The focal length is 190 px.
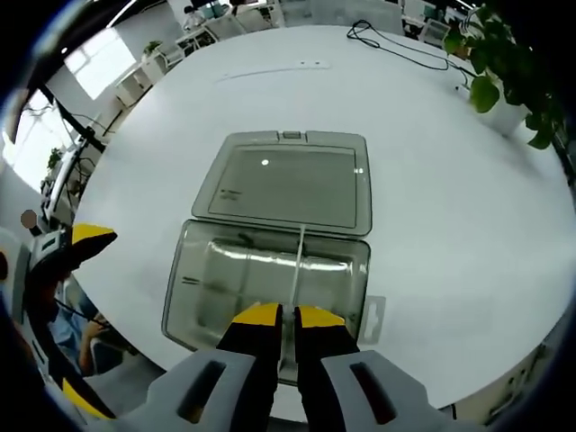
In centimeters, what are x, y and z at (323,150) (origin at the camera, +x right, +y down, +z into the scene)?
(3.7, -7.4, 19.1)

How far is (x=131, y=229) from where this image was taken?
22.9 centimetres

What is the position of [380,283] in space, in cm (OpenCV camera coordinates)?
(8.4, 5.9, 15.4)

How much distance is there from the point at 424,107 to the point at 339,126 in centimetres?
18.5

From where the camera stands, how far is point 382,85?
0.261 m

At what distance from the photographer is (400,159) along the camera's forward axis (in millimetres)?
197

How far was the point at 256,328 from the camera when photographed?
3.11 inches

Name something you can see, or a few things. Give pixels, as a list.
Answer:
- thin clear divider [297,261]

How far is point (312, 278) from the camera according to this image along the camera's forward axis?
0.546ft

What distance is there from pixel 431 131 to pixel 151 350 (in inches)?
19.91

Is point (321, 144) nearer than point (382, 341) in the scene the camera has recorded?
No

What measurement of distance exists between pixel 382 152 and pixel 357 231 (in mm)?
128

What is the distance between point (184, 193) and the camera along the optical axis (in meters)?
0.230

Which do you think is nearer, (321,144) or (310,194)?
(310,194)

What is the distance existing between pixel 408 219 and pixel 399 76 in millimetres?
350

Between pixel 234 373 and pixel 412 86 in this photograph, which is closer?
pixel 234 373

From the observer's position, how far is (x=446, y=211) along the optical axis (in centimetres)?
16.4

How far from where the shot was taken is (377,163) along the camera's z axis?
0.200 metres
